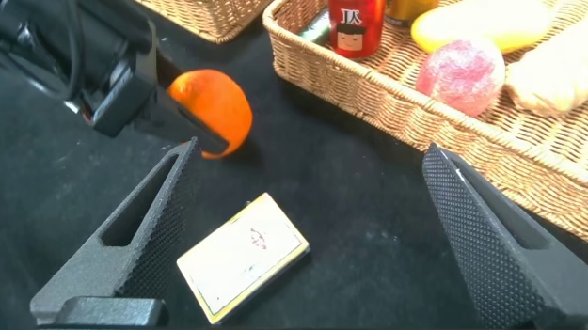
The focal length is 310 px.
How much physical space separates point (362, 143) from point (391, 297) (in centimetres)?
14.3

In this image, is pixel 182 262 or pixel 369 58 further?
pixel 369 58

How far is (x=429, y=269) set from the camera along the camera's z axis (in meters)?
0.246

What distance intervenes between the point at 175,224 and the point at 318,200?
195 mm

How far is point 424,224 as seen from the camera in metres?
0.263

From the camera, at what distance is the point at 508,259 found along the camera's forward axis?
7.8cm

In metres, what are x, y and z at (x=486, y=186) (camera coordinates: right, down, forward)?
(0.062, 0.007, 0.098)

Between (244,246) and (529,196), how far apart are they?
0.238m

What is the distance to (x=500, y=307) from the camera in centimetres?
8.0

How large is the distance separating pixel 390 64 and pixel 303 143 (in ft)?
0.454

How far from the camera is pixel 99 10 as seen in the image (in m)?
0.191

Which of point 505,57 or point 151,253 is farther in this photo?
point 505,57

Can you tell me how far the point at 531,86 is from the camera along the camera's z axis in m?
0.270

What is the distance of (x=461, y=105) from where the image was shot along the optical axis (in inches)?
10.13

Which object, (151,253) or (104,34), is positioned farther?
(104,34)

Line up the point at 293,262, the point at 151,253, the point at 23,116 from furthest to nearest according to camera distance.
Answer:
the point at 23,116, the point at 293,262, the point at 151,253

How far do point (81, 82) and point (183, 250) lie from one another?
0.543 ft

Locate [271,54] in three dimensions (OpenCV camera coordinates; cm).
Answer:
(-2.8, -13.8, 38.0)

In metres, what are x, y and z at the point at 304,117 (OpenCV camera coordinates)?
(0.011, -0.050, 0.329)

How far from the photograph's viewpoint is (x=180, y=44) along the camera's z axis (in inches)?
16.05

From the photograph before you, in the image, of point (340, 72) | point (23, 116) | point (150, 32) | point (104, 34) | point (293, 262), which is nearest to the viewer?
point (104, 34)

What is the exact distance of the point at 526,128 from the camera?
0.941 feet

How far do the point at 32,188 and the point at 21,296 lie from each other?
0.116 metres
